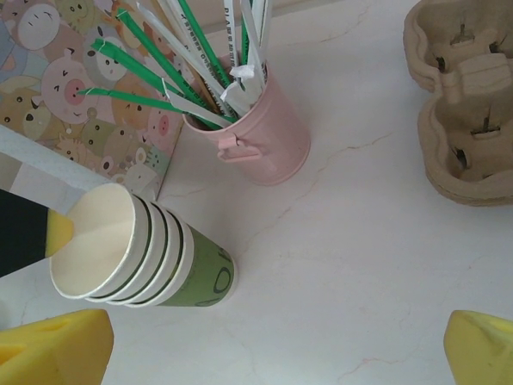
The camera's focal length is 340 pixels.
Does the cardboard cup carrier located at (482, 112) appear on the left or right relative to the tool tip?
Going by the photo, right.

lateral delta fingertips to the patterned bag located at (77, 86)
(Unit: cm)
Probably 20.8 cm to the left.

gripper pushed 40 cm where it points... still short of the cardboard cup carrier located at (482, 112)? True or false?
False

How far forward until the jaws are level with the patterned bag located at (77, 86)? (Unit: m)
Estimated 0.296 m.

